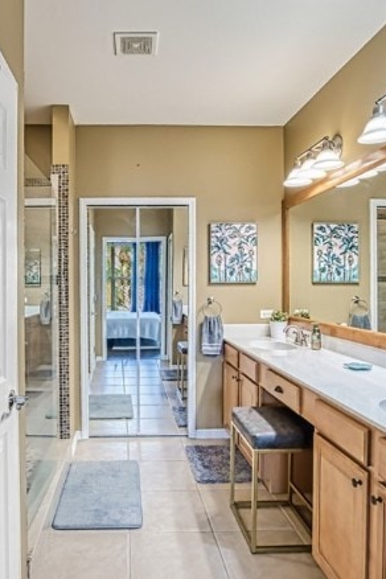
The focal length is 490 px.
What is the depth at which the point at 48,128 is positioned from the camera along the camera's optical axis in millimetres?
4147

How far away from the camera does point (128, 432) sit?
4.18 m

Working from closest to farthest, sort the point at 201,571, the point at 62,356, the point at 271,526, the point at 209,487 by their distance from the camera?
the point at 201,571 < the point at 271,526 < the point at 209,487 < the point at 62,356

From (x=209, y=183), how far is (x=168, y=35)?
162 centimetres

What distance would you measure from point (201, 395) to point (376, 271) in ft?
6.37

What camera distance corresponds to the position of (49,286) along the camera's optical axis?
3.52 m

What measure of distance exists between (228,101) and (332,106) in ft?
2.56

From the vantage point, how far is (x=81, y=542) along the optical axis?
2393 mm

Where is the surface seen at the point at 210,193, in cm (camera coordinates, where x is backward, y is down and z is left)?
(-427, -82, -14)

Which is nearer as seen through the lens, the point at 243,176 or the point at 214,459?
the point at 214,459

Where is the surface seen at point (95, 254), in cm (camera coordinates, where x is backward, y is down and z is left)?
(-426, -30, 87)

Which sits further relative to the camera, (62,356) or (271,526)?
(62,356)

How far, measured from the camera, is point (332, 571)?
6.50 ft

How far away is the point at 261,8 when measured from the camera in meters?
2.54

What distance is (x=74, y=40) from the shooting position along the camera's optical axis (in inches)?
108

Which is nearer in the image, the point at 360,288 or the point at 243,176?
the point at 360,288

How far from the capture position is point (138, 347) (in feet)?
14.2

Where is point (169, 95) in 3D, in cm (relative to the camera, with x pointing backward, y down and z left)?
(-359, -140, 18)

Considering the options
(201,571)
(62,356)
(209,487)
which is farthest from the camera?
(62,356)

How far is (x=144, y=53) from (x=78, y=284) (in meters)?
1.88

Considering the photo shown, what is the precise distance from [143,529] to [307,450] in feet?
3.19

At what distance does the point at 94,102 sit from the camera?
3671 millimetres

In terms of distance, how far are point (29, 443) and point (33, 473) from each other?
216 millimetres
